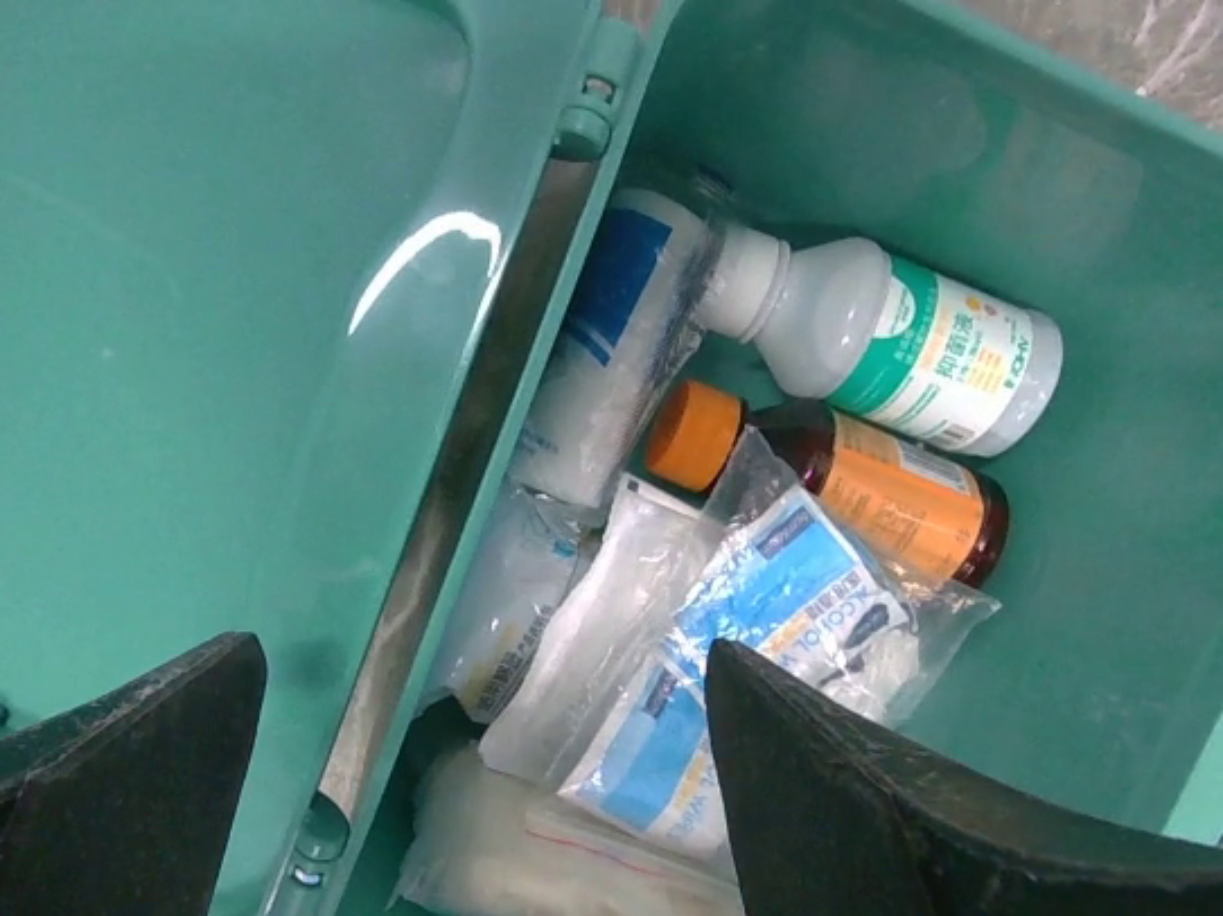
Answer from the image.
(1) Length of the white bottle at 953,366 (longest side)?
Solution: 96 millimeters
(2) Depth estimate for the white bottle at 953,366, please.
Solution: 234 millimeters
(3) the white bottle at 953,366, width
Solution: 42 millimeters
